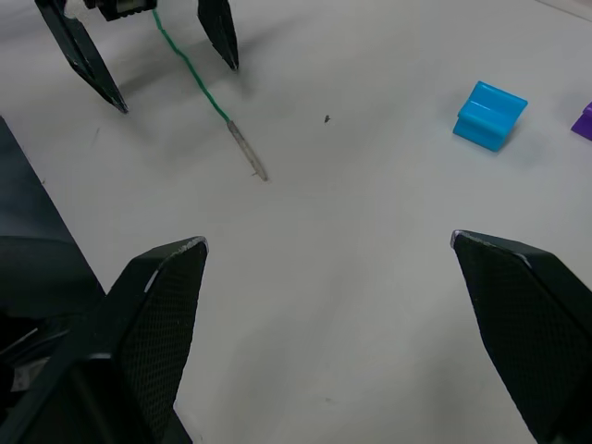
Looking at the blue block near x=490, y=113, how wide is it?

approximately 31 millimeters

